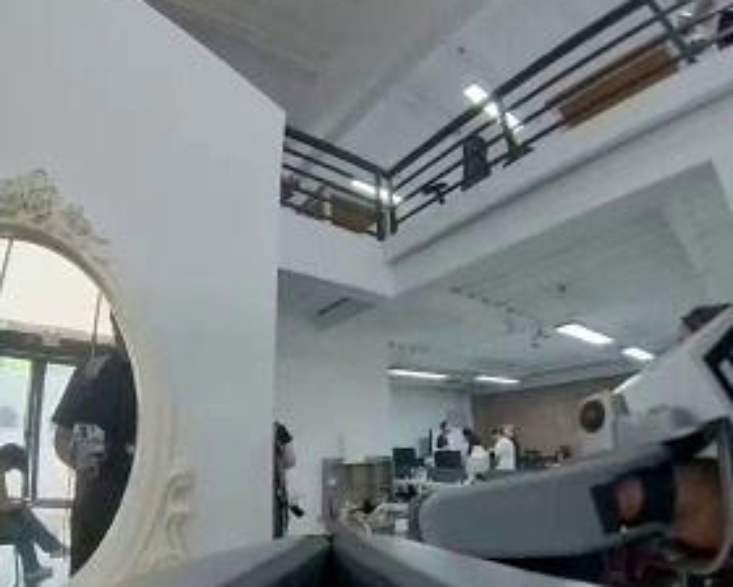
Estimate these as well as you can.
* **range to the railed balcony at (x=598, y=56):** 2.6 m
